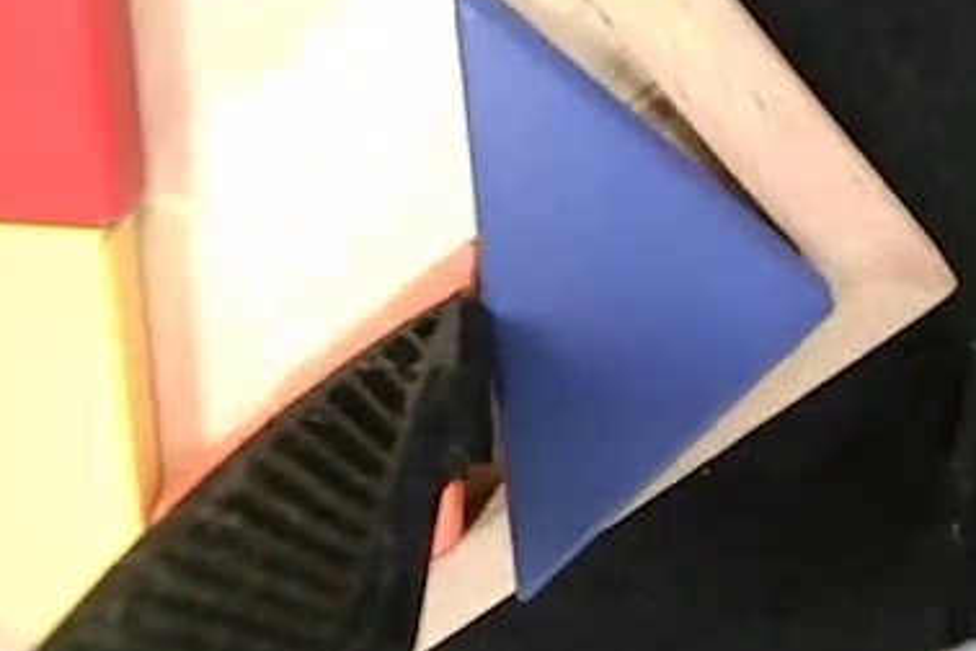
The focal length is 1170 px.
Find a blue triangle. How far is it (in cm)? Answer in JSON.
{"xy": [641, 298], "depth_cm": 12.2}
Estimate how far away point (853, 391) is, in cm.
13.6
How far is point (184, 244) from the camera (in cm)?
12.8
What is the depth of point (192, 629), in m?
0.085
